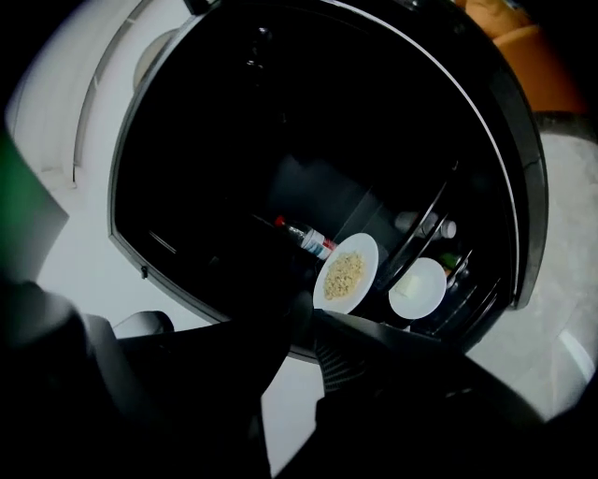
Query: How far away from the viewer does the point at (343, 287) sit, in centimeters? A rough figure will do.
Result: About 20 centimeters.
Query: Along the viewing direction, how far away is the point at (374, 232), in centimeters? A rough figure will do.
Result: About 40 centimeters.
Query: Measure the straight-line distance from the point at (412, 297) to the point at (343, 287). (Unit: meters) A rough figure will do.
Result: About 0.22 meters.
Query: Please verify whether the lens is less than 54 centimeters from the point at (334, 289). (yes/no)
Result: Yes.
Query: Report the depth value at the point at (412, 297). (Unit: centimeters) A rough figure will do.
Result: About 27 centimeters.
